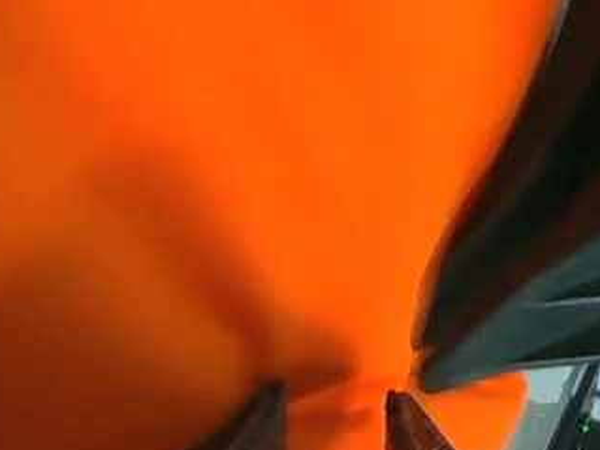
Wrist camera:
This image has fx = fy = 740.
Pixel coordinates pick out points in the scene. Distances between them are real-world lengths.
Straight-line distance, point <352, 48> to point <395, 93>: 1.7 centimetres.
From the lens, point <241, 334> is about 13.8 centimetres away.
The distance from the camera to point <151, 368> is 12.4 centimetres.
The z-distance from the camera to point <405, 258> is 17.6 centimetres.
